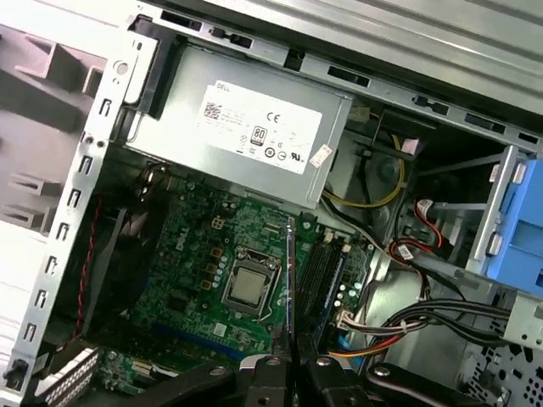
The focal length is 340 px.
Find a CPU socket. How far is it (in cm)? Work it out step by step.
Position in the image: (251, 284)
Edges: (241, 312), (261, 254)
Size in the image = sqrt((261 - 241)^2 + (312 - 254)^2) = 61 px
Actual size ≈ 6.5 cm
Distance = focal length * actual size / size in the image = 340 * 6.5 / 61 = 36.2 cm
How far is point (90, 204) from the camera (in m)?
0.215
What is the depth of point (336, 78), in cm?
21.1
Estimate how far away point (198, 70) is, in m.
0.221
